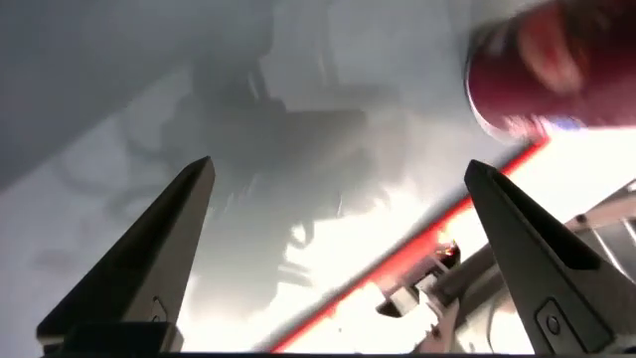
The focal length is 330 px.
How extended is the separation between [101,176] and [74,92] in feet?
0.137

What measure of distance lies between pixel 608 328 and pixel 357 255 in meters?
0.129

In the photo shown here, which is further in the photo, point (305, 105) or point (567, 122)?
point (305, 105)

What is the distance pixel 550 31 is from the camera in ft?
0.426

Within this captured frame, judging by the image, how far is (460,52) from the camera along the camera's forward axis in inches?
7.03

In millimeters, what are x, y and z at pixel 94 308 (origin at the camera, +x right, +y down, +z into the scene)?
(-46, 26, 67)

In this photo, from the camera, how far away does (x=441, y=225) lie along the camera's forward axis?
192 millimetres

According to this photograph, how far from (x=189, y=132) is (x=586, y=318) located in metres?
0.165

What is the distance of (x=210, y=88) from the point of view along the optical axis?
0.164 m

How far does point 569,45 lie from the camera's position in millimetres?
121

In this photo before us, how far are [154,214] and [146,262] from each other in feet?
0.056

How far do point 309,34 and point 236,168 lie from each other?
0.260ft

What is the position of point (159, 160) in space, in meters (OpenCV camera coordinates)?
(-0.080, -0.012, 0.165)

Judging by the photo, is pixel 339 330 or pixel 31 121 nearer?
pixel 31 121

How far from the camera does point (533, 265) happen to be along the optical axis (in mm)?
86

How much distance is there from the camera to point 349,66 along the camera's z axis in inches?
6.78

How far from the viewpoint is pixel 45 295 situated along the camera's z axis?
0.540 feet

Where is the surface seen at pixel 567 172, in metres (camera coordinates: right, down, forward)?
(0.155, -0.007, 0.199)

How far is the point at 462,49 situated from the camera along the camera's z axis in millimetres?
178

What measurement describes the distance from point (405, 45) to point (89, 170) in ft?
0.576
